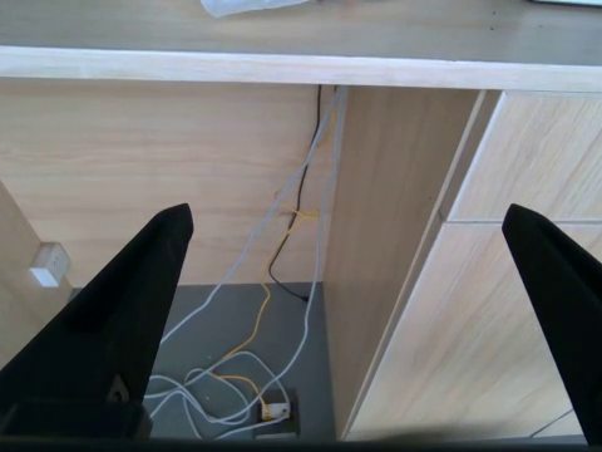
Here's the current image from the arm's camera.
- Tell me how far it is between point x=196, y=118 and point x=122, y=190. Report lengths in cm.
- 27.4 cm
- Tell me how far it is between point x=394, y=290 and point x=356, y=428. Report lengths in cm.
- 41.9 cm
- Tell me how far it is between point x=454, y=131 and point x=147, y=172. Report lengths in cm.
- 75.2 cm
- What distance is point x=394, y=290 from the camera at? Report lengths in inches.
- 19.2 in
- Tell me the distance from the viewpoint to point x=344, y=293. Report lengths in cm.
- 83.9 cm
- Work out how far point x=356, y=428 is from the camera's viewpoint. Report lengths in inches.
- 30.3 in
